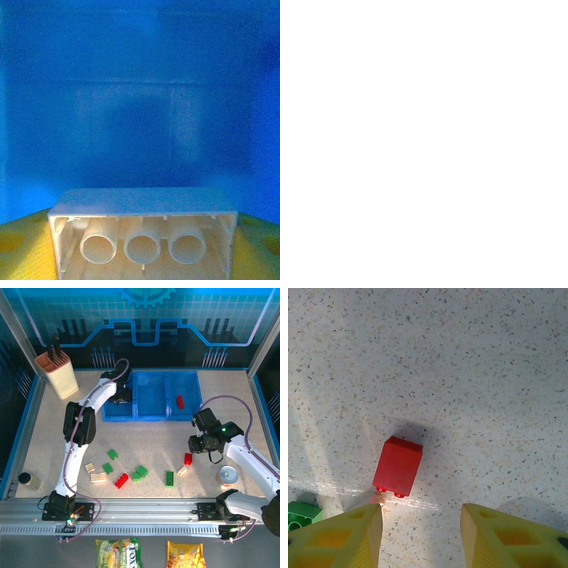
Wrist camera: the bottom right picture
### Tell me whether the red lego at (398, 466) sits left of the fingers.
yes

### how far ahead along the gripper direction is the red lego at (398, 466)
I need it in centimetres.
8.3 cm

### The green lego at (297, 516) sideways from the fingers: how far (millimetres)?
left 113 mm

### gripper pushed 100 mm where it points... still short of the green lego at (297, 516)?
no

